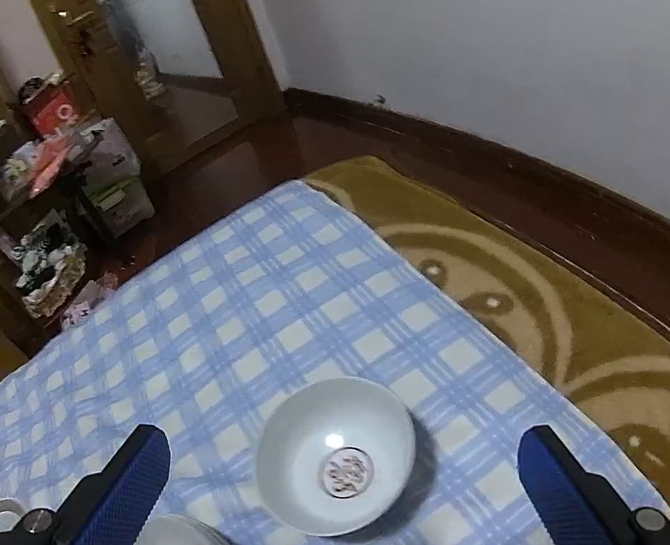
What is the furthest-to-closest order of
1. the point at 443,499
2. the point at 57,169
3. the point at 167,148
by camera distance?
1. the point at 167,148
2. the point at 57,169
3. the point at 443,499

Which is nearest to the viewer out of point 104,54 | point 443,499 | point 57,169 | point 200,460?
point 443,499

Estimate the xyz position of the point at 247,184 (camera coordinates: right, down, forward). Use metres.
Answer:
(-0.353, -0.357, 1.688)

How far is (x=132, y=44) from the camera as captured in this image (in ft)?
5.328

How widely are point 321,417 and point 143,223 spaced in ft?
5.283

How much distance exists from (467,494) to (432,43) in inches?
50.57

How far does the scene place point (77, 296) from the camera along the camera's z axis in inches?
46.95

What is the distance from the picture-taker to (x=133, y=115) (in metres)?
1.743

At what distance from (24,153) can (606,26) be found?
1649 millimetres

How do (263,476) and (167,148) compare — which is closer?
(263,476)

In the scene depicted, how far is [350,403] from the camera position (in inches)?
11.78

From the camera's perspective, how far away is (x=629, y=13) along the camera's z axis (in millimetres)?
621

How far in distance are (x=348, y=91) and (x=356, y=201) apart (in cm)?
137.0

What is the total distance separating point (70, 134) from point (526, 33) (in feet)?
4.318

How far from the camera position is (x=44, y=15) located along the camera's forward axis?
126.2cm

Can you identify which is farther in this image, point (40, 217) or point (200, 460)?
point (40, 217)

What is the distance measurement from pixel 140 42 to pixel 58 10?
17.56 inches

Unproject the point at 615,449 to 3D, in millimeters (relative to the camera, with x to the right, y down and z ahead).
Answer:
(209, 128, 249)

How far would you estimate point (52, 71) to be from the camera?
1399 mm

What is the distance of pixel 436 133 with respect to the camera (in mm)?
1416

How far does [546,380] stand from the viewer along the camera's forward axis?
311 mm

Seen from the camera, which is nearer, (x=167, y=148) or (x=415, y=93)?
(x=415, y=93)

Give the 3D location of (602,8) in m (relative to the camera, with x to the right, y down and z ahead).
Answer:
(0.569, -0.591, 0.670)
